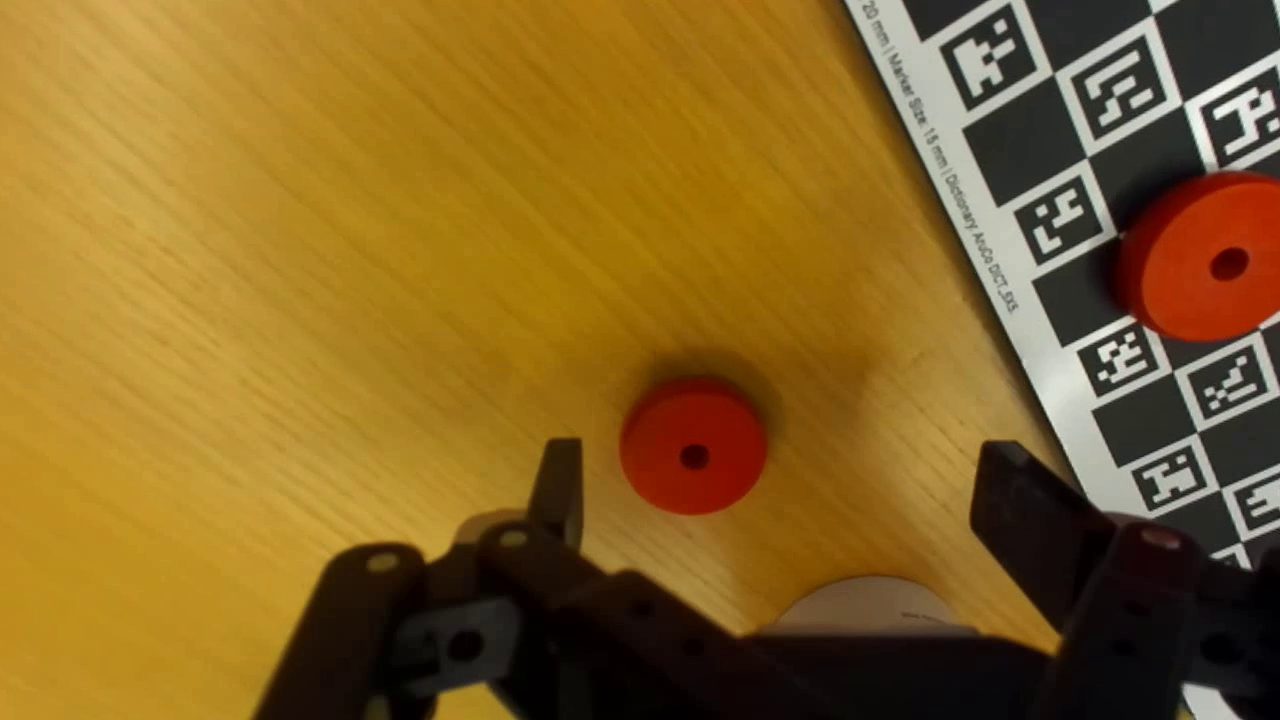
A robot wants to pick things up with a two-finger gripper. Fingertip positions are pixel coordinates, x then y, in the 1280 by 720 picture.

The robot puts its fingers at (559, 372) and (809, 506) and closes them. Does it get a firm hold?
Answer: Yes

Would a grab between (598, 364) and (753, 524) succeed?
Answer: Yes

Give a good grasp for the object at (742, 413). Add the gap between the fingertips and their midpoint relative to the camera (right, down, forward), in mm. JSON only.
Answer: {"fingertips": [[580, 457], [803, 422]], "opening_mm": 57, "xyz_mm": [12, 19, 187]}

